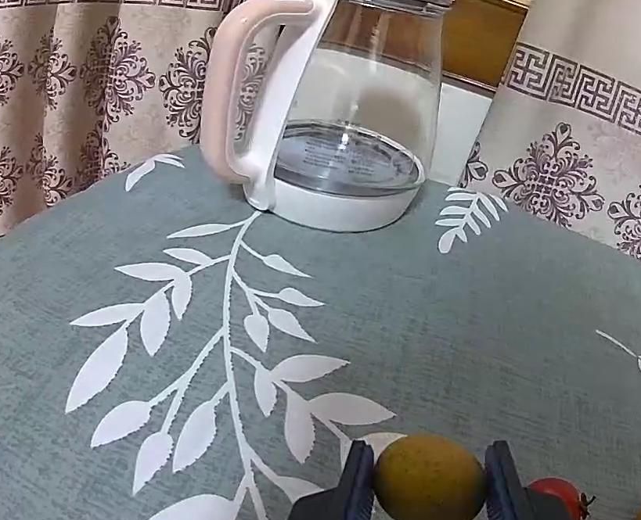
Operator: which one is more distant point (148, 11) or point (209, 228)
Tell me briefly.
Robot: It would be point (148, 11).
Operator: which one is more distant point (558, 106) or point (368, 341)
Tell me briefly.
Robot: It would be point (558, 106).
Operator: which one is more distant point (178, 172) or point (24, 239)
Tell me briefly.
Robot: It would be point (178, 172).
Operator: Point (178, 172) is how far from point (24, 239)? Roughly is fine. Tell me briefly.
Robot: My estimate is 15 cm.
